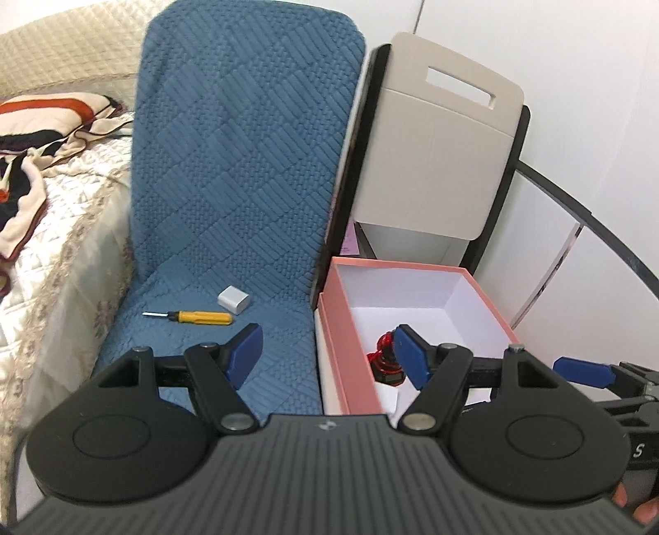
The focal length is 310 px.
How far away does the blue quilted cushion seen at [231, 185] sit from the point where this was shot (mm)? 504 millimetres
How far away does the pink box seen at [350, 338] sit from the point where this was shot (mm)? 445 millimetres
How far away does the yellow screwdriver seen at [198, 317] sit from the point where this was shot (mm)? 520 millimetres
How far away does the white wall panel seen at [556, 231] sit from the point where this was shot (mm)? 508 millimetres
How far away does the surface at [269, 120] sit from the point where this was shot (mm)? 458 millimetres
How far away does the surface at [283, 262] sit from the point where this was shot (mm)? 591 millimetres
